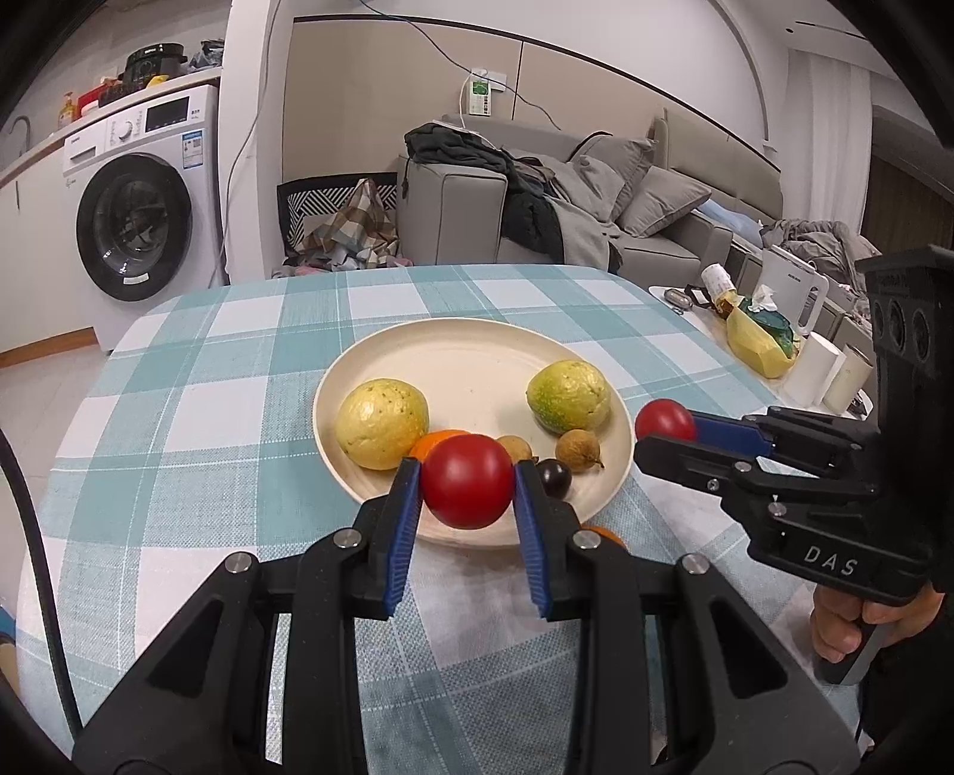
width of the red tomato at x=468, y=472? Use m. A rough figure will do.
Around 0.03 m.
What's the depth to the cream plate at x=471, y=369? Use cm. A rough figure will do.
Around 32 cm.
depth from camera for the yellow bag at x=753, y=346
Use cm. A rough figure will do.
Around 62 cm.
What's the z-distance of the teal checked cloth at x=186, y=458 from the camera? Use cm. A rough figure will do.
Around 22 cm.
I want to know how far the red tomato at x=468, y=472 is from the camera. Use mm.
Around 98 mm.
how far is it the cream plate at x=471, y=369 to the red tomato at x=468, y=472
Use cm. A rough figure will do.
Around 23 cm.
